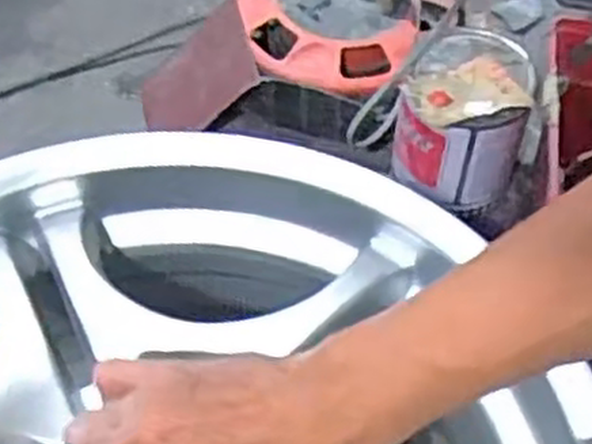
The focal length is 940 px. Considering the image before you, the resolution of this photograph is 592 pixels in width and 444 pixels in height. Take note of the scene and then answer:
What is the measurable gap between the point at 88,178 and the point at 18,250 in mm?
62

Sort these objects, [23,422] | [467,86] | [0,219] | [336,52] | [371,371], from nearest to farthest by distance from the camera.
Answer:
1. [371,371]
2. [23,422]
3. [0,219]
4. [467,86]
5. [336,52]

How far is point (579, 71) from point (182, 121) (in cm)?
33.2

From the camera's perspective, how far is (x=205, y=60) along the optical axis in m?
0.794

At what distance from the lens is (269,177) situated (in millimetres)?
567

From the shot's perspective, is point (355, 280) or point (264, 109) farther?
point (264, 109)

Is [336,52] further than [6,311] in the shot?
Yes

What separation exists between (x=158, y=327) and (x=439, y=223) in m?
0.169

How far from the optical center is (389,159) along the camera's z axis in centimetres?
81.1

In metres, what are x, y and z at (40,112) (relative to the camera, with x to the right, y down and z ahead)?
(-0.225, -0.097, 0.842)

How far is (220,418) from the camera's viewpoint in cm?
40.7

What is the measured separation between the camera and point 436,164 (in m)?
0.739

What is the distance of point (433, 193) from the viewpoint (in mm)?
766

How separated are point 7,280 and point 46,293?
0.175ft

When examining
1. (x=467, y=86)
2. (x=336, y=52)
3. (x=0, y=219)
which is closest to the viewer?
(x=0, y=219)

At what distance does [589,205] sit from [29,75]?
0.624 metres

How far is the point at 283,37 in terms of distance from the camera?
0.789 m

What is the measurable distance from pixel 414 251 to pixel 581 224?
197mm

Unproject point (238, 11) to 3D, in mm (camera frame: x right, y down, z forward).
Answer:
(-49, -181, 808)

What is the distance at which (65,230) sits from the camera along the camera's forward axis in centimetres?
55.2

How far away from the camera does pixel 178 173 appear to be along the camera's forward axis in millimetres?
571

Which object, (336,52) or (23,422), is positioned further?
(336,52)

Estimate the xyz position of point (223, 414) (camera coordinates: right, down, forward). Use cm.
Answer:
(-3.1, 8.3, 40.8)
